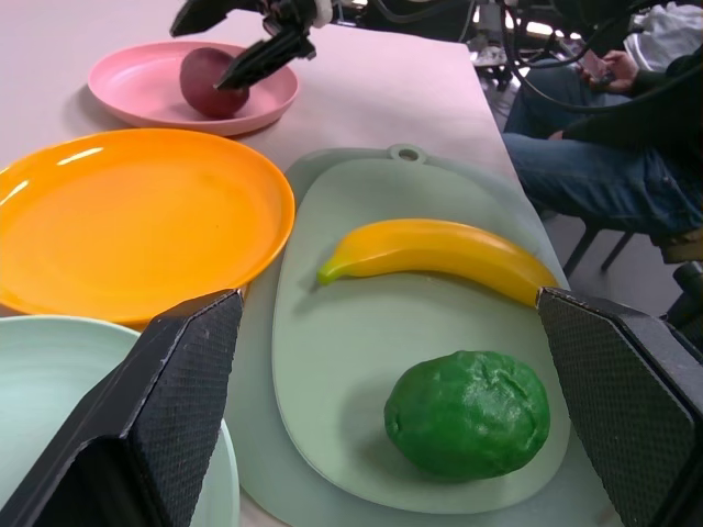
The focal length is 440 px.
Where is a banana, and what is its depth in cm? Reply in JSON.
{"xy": [393, 246], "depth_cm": 27.2}
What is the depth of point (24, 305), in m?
0.22
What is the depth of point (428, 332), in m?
0.25
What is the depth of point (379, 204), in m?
0.34
